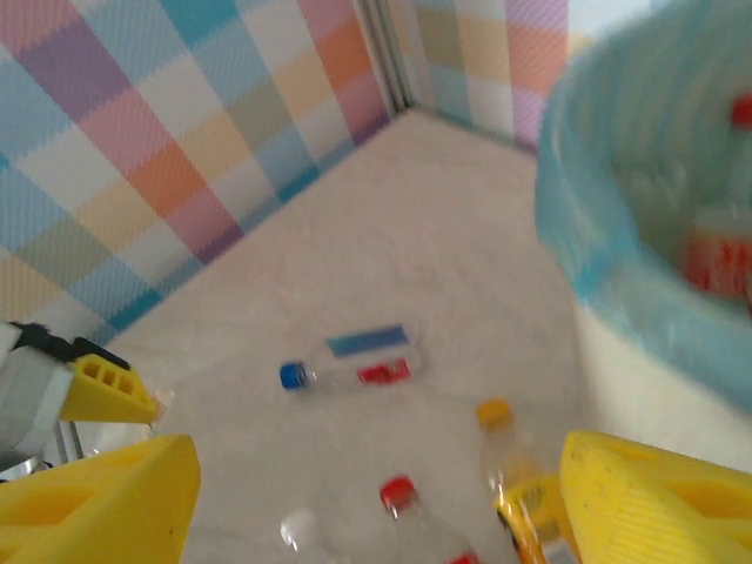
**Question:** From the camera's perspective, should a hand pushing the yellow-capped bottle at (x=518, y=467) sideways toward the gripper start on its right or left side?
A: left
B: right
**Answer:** B

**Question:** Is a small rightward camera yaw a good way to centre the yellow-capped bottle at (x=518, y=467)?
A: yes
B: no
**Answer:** A

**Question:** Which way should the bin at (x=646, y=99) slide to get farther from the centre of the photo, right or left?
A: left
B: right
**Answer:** B

